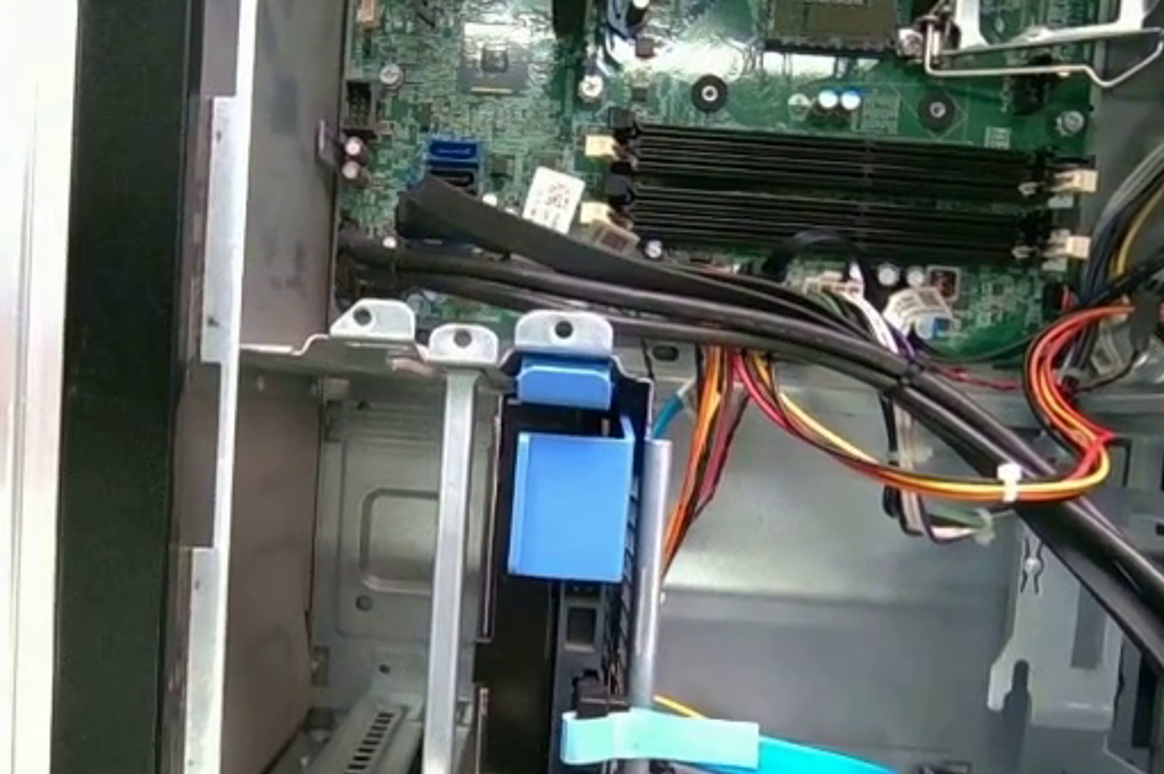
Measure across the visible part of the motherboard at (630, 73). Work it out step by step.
Actual size ≈ 24.2 cm
Opposite edges: (349, 15), (1085, 167)
Size in pixels = sqrt((1085 - 349)^2 + (167 - 15)^2) = 752 px
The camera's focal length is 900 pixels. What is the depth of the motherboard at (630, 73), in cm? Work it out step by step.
Distance from the camera = focal length * actual size / size in pixels = 900 * 24.2 / 752 = 29.0 cm
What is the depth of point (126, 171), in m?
0.146
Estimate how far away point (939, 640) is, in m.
0.325
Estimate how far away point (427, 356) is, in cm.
16.5
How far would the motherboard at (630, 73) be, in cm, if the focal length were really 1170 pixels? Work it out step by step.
Distance from the camera = focal length * actual size / size in pixels = 1170 * 24.2 / 752 = 37.7 cm
